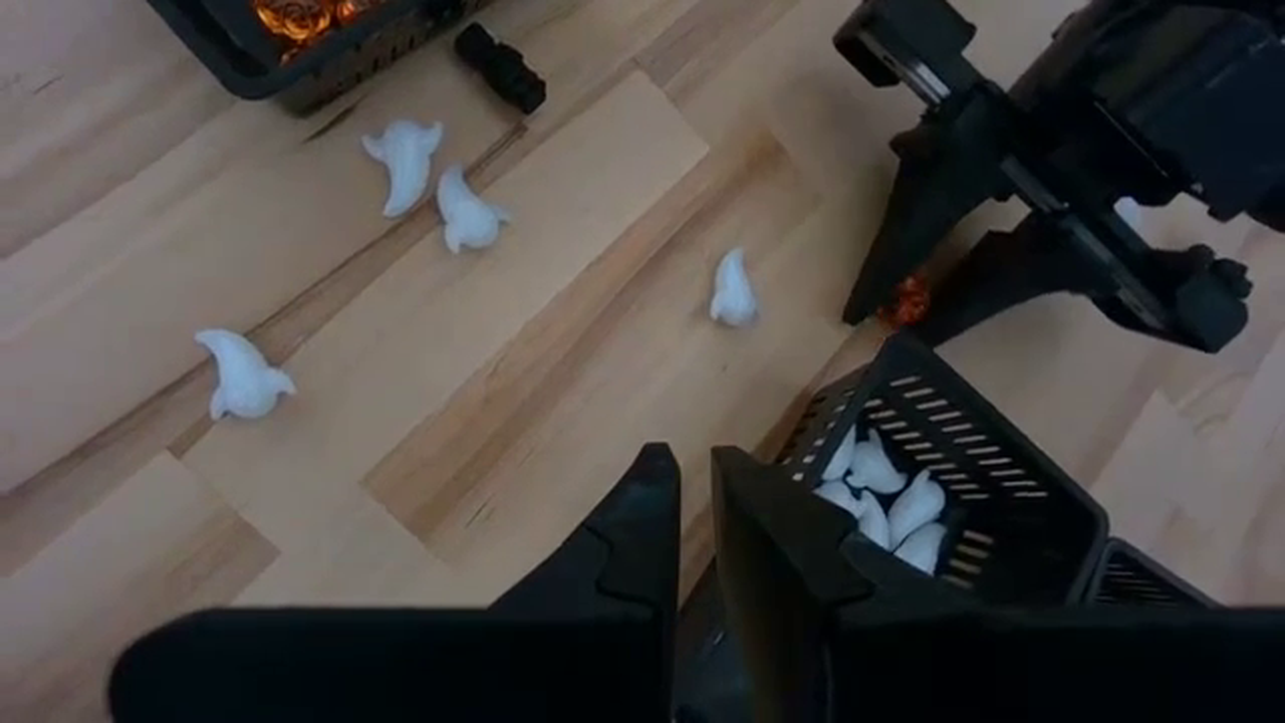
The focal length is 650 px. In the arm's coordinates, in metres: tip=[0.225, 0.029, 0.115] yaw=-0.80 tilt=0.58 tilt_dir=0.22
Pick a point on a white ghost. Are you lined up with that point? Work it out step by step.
White ghost: at (251, 382)
Spot straight below the gripper: (560, 470)
Offset right in the image ~ -0.095 m
Offset up in the image ~ 0.025 m
Image right, in the arm's axes = (cos(yaw), sin(yaw)) = (cos(-0.80), sin(-0.80)) = (0.697, -0.717)
Image up, in the arm's axes = (-sin(yaw), cos(yaw)) = (0.717, 0.697)
Move = offset right * image right + offset up * image up = -0.095 * (0.697, -0.717) + 0.025 * (0.717, 0.697) = (-0.048, 0.086) m
New position = tip + move = (0.225, 0.029) + (-0.048, 0.086) = (0.177, 0.115) m
Length of the move = sqrt((-0.048)**2 + 0.086**2) = 0.098 m
Lined up (within 0.02 m)? 0.098 >= 0.02, so no
